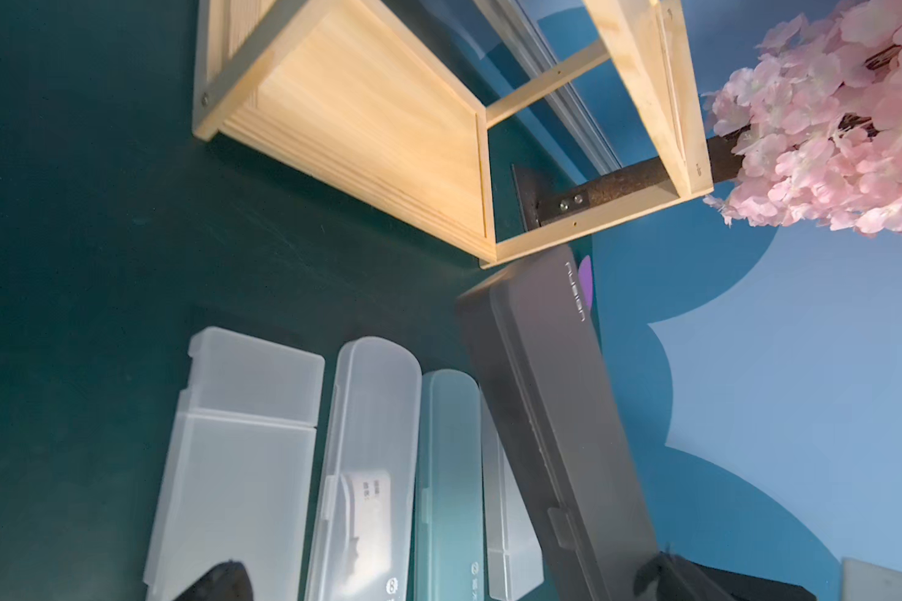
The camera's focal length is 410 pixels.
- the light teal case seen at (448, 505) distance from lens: 339 millimetres.
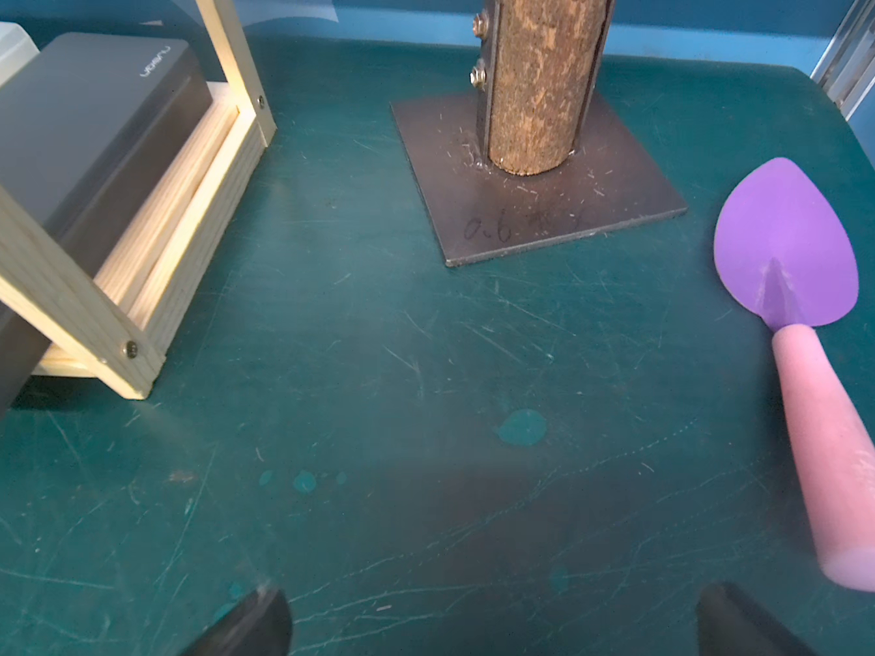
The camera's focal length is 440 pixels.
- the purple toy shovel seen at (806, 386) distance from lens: 179 millimetres.
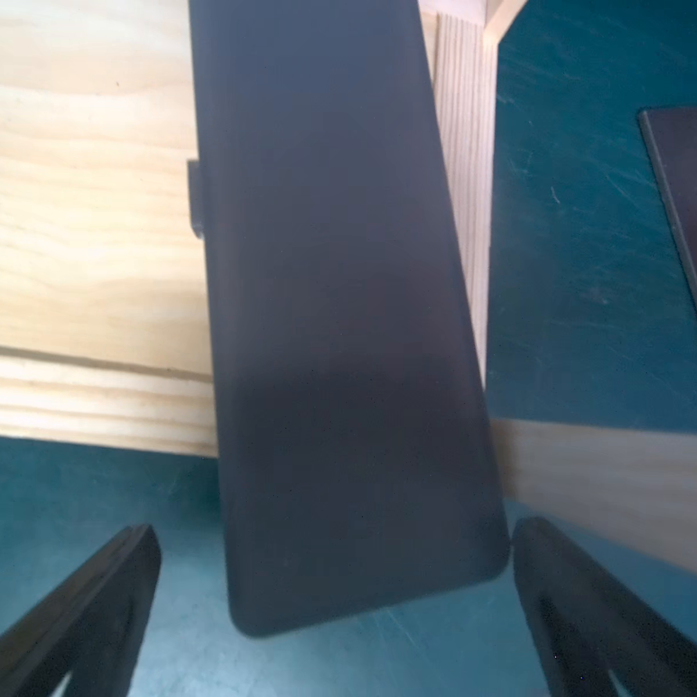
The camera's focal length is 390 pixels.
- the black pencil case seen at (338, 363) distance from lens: 105 millimetres.
